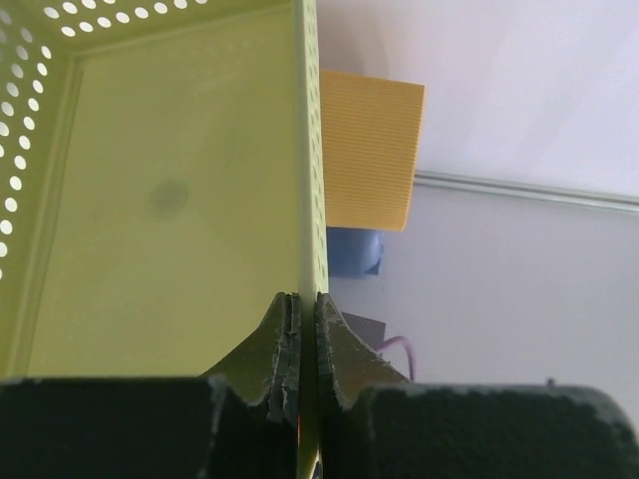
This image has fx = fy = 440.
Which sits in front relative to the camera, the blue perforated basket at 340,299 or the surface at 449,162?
I can't answer that: there isn't a blue perforated basket in the photo.

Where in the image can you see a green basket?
134,199

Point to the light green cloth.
I can't find the light green cloth in this picture.

